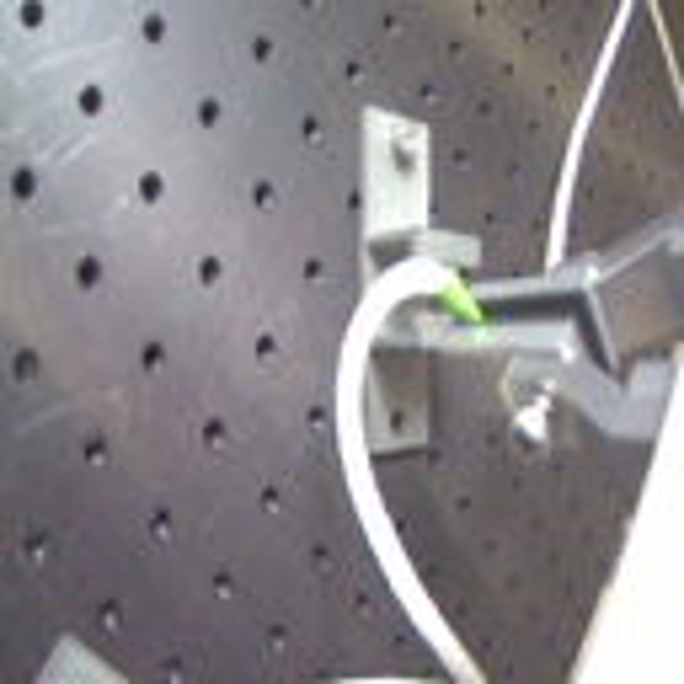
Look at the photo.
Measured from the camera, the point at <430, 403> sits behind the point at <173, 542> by 2.3 in.
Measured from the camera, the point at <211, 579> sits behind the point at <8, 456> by 1.3 in.
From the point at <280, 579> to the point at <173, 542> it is 1.4 in.
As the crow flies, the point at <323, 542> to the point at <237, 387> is 1.9 in.
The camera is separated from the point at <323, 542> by 7.0 in.
